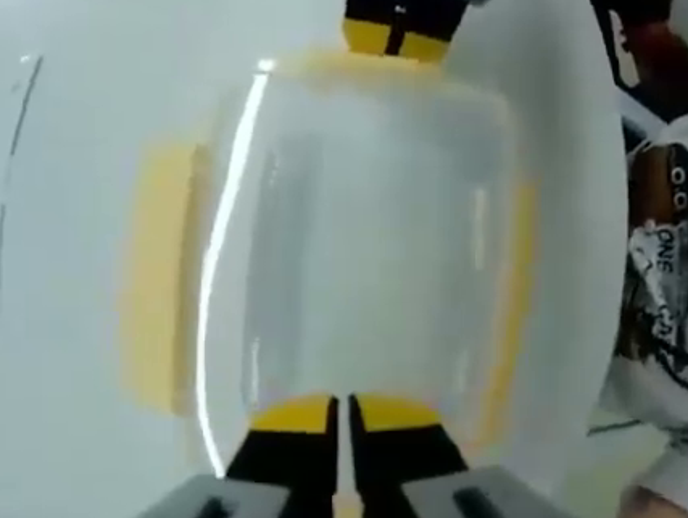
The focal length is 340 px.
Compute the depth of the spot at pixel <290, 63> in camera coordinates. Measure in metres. 0.196 m
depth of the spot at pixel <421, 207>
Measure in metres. 0.196 m
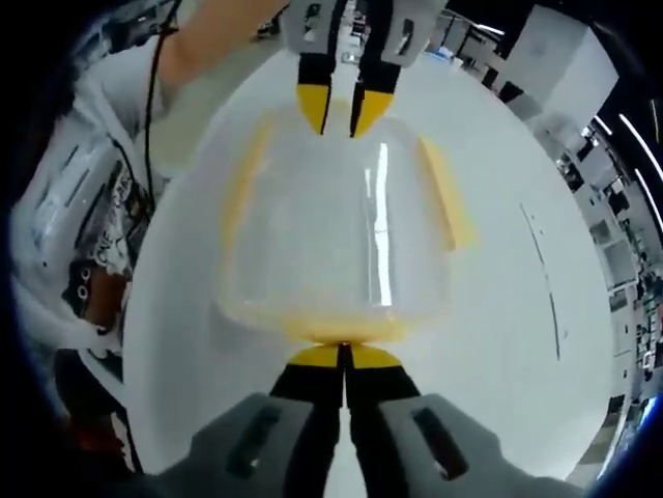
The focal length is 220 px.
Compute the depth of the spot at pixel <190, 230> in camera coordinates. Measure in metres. 0.177 m
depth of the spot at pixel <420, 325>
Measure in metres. 0.178 m
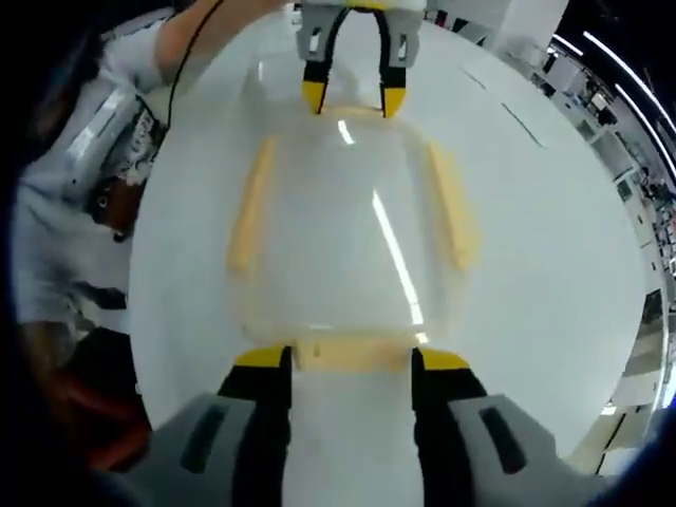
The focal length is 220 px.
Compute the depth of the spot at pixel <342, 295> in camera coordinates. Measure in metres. 0.136 m
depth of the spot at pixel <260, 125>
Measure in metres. 0.194 m
